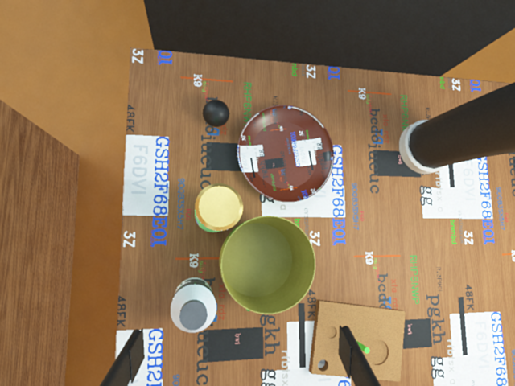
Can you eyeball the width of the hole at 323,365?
1.6 centimeters

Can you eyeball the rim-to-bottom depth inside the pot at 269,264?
8.5 centimeters

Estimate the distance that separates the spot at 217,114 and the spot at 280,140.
10.9 centimeters

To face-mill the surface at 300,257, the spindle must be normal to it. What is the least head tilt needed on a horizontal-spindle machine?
4 degrees

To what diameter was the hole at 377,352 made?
3.7 centimeters

